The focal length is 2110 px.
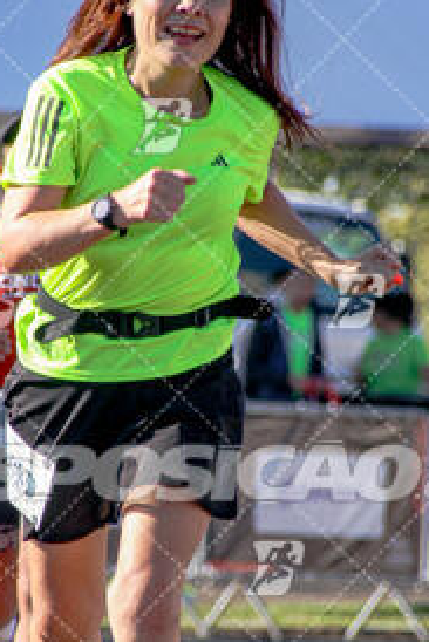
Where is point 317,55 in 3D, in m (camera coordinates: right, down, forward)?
(0.62, -1.60, 12.73)

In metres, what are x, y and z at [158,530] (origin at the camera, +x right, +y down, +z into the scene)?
(-0.12, 0.43, 4.31)

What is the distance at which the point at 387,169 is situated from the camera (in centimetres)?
2838

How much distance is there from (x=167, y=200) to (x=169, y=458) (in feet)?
2.15

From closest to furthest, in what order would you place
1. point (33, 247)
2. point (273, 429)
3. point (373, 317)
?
1. point (33, 247)
2. point (273, 429)
3. point (373, 317)

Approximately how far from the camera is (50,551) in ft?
14.6

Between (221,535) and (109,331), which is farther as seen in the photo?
(221,535)

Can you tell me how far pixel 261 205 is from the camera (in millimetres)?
4774

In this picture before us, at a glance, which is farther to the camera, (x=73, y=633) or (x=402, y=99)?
(x=402, y=99)

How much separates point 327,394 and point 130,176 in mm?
9824

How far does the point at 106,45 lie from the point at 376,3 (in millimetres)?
8624

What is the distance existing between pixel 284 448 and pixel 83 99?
6.87 meters

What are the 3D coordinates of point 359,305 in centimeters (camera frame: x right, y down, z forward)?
(65, -7, 952)

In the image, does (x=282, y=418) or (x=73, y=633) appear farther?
(x=282, y=418)

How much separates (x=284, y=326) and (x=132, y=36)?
33.1ft

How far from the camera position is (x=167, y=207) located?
3922 millimetres

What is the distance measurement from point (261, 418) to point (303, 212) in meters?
7.97

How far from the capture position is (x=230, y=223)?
447 cm

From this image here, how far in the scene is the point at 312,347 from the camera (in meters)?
15.5

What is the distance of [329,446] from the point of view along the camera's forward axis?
36.6 feet

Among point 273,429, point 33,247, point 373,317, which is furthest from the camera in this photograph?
point 373,317

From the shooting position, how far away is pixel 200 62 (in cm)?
438

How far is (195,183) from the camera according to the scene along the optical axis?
430cm
